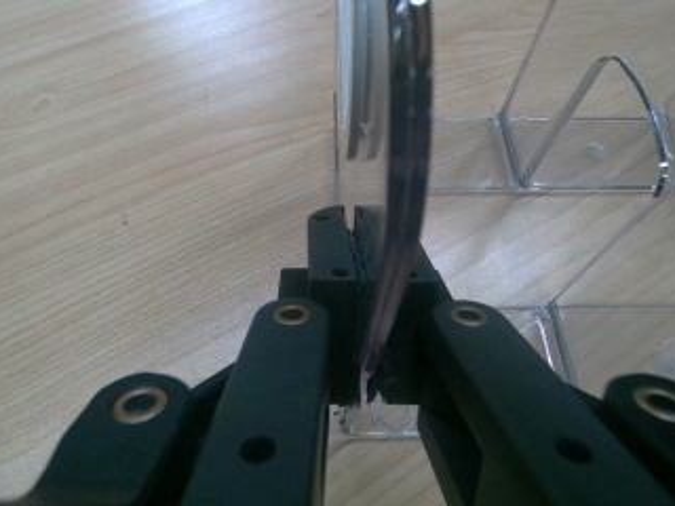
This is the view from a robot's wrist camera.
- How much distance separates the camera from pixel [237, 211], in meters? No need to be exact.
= 0.20
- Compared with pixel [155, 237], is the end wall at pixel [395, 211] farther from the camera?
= nope
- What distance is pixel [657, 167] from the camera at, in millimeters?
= 214
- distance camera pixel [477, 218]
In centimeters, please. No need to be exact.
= 20
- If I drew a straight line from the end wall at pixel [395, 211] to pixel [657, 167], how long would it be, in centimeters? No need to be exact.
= 21
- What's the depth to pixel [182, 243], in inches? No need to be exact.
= 7
